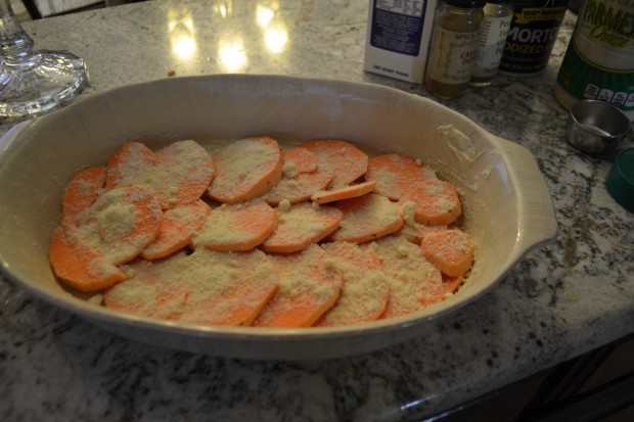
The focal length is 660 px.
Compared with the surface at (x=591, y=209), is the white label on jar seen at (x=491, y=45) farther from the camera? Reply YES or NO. YES
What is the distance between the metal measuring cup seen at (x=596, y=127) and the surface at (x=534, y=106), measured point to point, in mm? 71
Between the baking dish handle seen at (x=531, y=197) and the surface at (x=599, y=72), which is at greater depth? surface at (x=599, y=72)
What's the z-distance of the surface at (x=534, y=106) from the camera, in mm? 647
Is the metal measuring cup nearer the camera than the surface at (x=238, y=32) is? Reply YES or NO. YES
